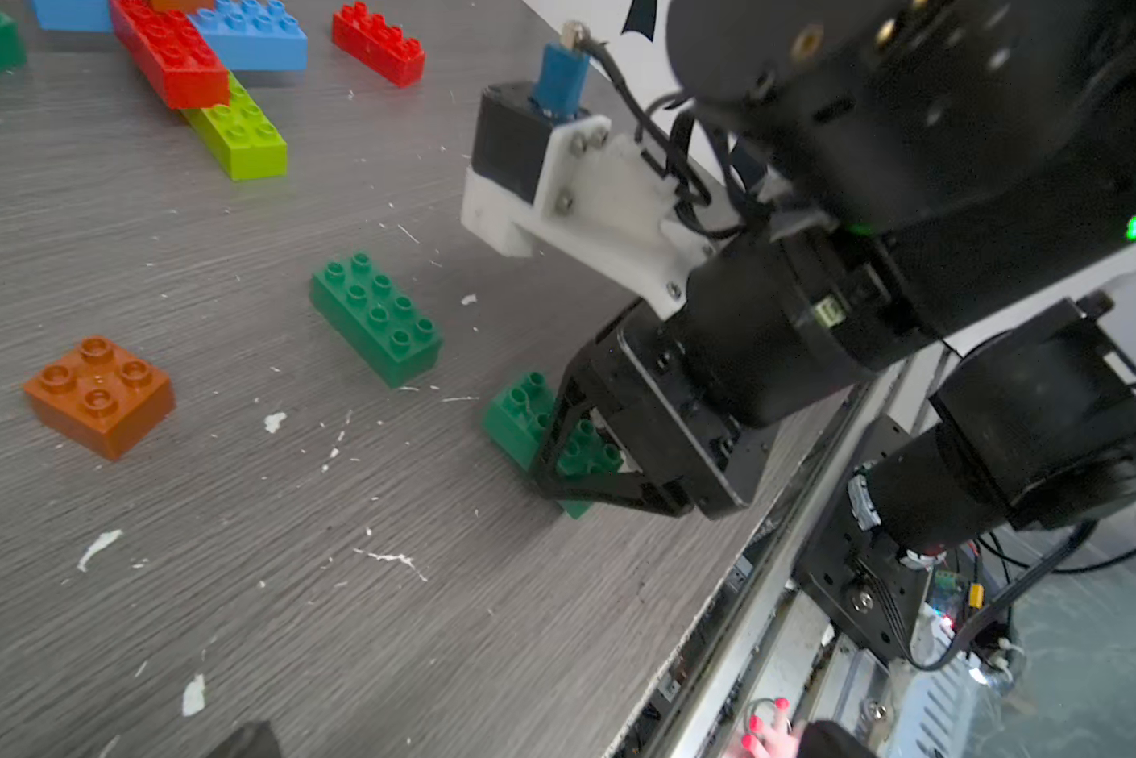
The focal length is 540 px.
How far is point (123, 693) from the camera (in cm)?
17.1
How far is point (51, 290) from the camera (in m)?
0.23
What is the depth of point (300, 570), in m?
0.21
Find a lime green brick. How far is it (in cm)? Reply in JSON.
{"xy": [248, 147], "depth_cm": 29.7}
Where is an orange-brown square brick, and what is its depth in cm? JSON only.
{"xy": [103, 396], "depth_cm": 19.7}
